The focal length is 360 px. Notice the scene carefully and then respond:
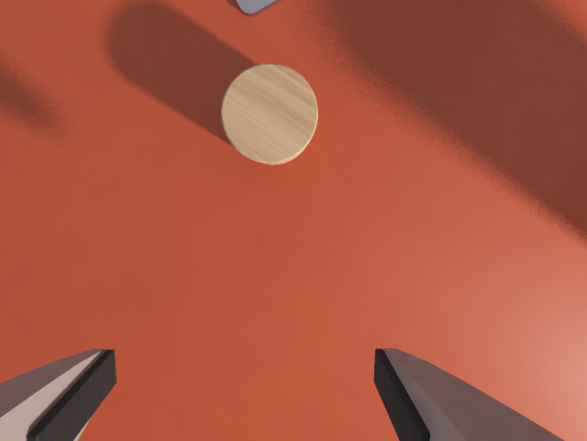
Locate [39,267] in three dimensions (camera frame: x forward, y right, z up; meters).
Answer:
(0.184, -0.132, -0.024)

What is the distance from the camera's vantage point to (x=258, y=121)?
0.472 ft

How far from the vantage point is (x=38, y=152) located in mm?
176

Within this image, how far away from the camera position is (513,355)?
7.63 inches

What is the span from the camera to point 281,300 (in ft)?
0.617

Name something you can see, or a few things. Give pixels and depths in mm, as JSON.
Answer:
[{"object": "cylinder", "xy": [270, 113], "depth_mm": 143}]

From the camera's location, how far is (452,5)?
0.558ft

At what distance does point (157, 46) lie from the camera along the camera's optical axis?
0.170 metres

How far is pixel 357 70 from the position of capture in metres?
0.173

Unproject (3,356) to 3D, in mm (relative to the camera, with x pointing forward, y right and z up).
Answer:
(190, -156, -73)

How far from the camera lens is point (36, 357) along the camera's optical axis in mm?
190

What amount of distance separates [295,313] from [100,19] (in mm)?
172

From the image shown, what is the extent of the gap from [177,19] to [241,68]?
0.037 metres

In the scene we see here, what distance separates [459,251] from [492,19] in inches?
4.35

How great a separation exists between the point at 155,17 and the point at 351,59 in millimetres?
95
